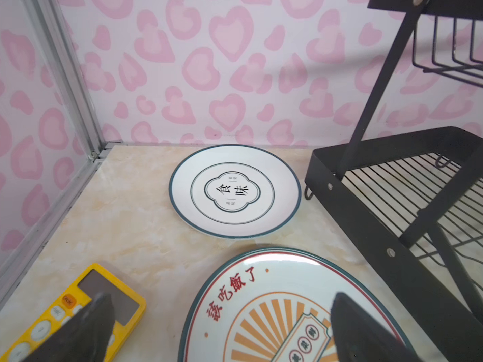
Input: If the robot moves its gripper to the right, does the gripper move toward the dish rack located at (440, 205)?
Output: yes
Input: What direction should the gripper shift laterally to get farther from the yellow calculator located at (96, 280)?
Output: right
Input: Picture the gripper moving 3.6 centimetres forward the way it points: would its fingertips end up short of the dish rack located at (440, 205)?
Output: yes
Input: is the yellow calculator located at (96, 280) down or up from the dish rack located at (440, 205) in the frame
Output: down
